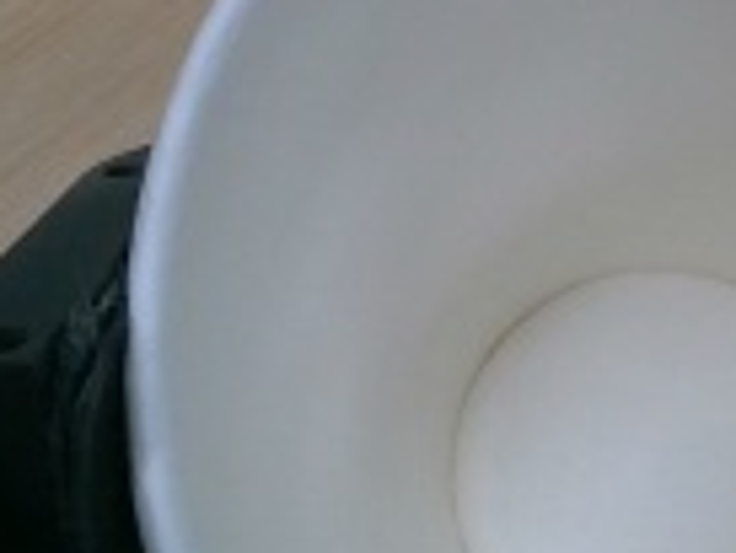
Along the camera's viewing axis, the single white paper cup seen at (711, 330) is 13 centimeters out.
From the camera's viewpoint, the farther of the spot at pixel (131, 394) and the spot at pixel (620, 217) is the spot at pixel (620, 217).
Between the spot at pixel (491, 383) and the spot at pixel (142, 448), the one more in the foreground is the spot at pixel (142, 448).
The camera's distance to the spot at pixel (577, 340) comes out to 14 centimeters.
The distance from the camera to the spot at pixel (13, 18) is 22 centimeters.
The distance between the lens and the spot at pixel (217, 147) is 7 centimeters.
